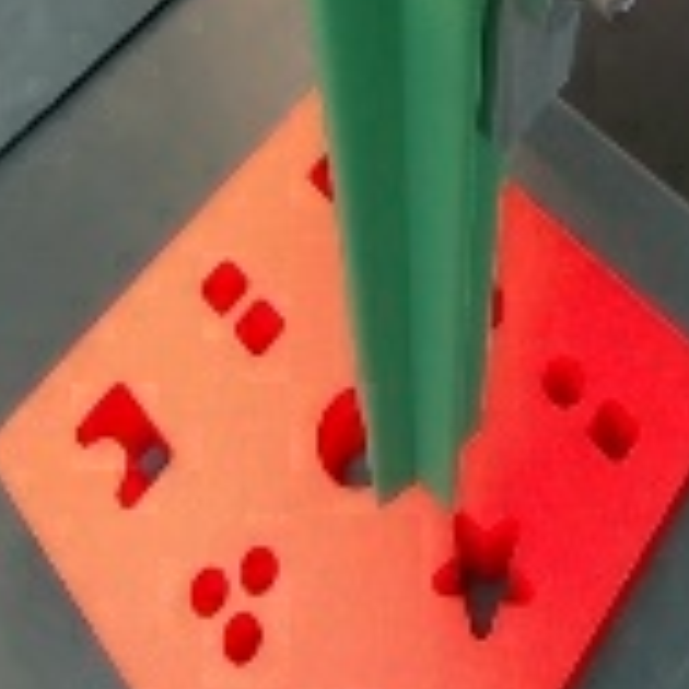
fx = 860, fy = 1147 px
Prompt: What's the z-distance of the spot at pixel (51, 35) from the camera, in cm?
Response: It's 51.6 centimetres away.

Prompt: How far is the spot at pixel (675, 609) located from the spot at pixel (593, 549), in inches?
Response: Somewhere around 2.5 inches.

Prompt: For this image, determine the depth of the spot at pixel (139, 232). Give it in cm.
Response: Looks like 47.9 centimetres.

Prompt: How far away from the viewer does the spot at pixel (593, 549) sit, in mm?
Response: Around 334 millimetres.

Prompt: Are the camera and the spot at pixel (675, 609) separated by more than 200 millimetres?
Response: yes

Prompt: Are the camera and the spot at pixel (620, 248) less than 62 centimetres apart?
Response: yes

